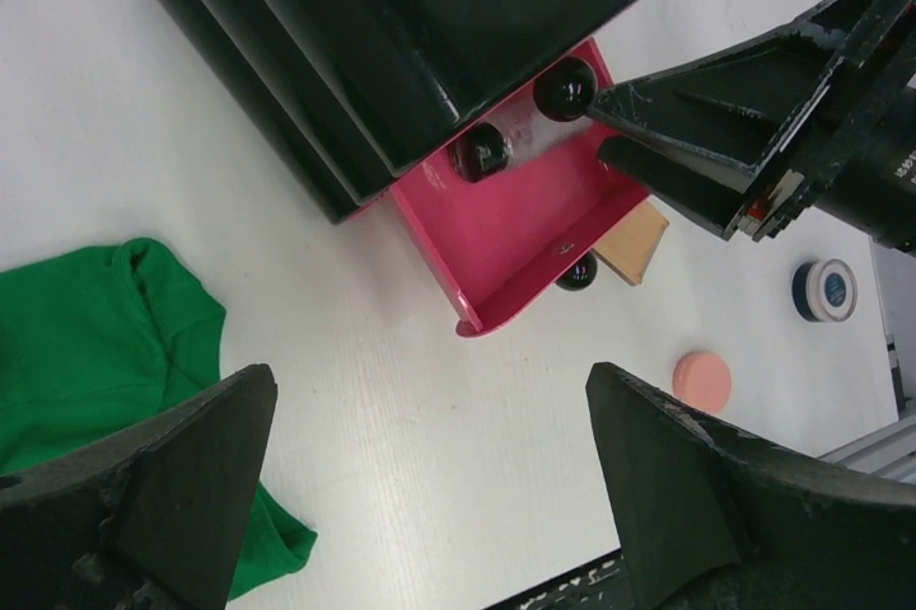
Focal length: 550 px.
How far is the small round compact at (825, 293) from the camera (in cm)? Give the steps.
Physical size ≈ 6.1 cm
Edges: (825, 261), (825, 322)
Size in the image = 322 - 261 = 61 px
Depth = focal length * physical size / size in the image = 550 * 6.1 / 61 = 55.0 cm
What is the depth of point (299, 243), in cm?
36.0
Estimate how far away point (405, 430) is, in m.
0.382
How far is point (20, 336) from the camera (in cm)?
28.3
